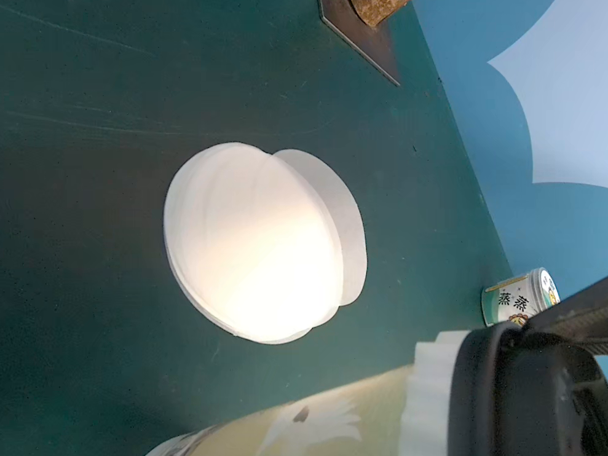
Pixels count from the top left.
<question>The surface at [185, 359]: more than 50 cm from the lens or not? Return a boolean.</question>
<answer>False</answer>
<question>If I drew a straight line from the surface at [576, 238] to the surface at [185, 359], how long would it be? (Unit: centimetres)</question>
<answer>Around 63.4 cm.</answer>
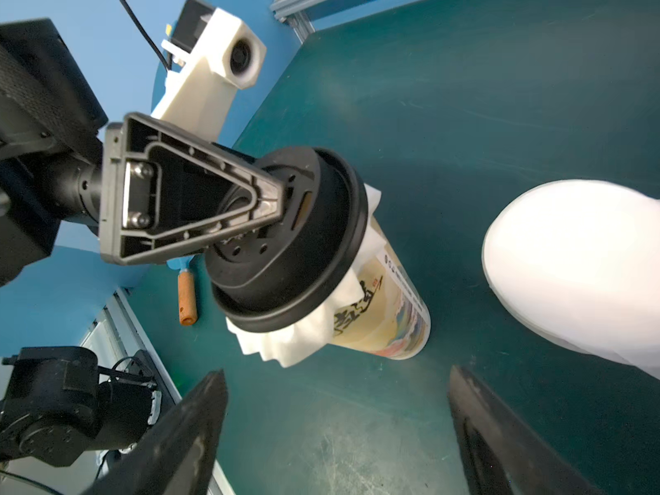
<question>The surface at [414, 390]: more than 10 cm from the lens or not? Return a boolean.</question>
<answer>True</answer>
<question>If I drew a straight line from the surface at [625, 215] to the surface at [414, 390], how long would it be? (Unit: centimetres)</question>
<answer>Around 21.0 cm.</answer>
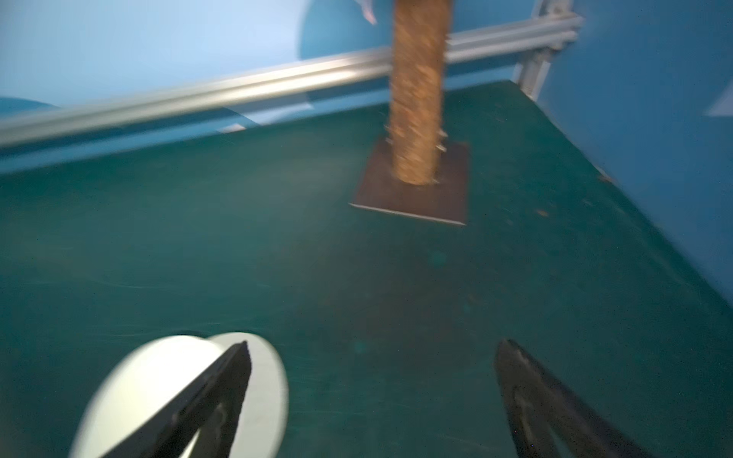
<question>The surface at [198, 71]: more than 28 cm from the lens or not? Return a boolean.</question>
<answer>True</answer>
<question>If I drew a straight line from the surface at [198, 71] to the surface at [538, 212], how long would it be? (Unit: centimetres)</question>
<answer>Around 54.8 cm.</answer>
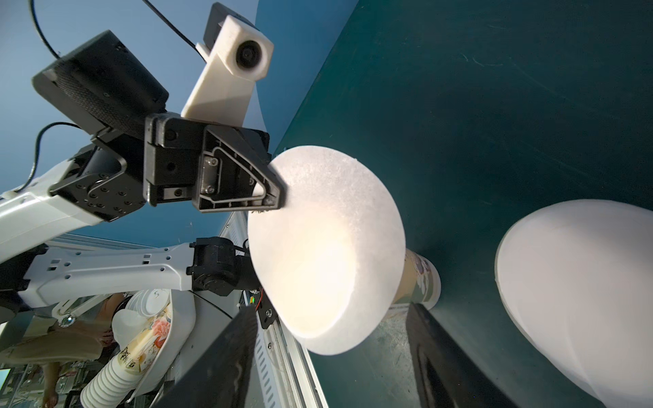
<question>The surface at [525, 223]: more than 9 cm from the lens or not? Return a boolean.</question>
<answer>True</answer>
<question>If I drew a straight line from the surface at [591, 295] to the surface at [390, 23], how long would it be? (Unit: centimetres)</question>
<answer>Around 50.5 cm.</answer>
